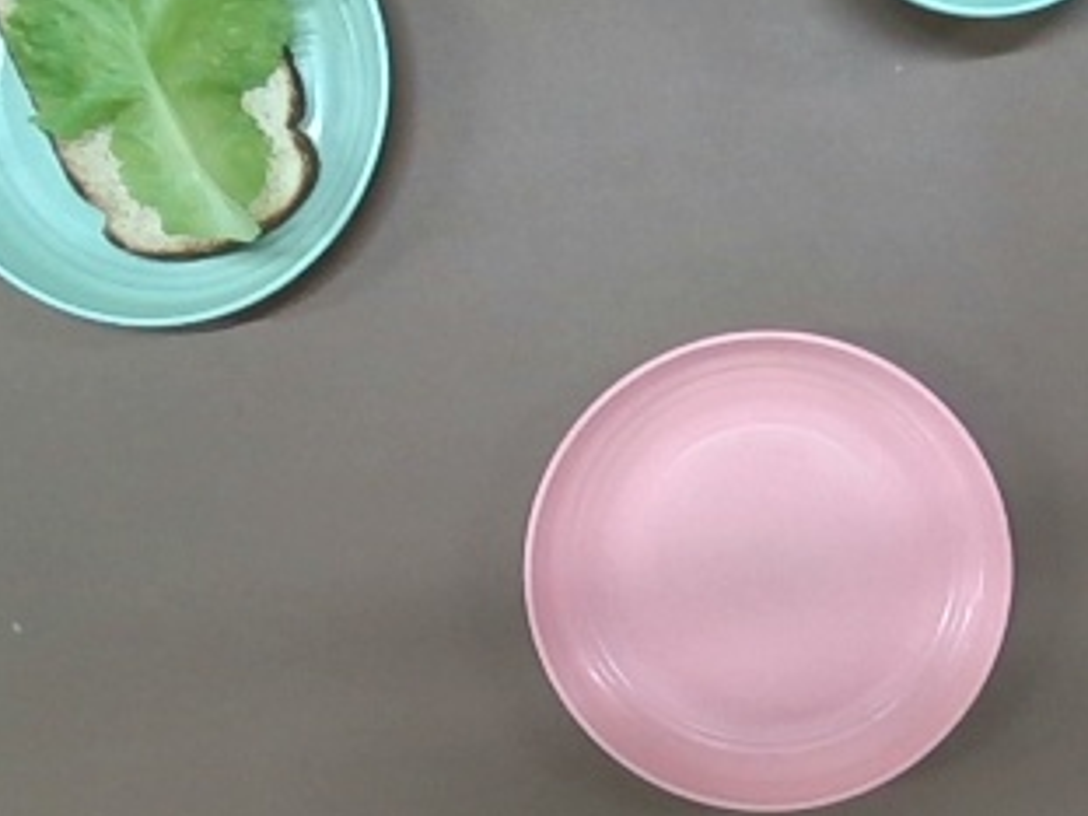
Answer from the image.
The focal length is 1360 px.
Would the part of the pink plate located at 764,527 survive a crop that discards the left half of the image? yes
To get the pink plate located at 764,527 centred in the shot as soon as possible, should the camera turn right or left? right
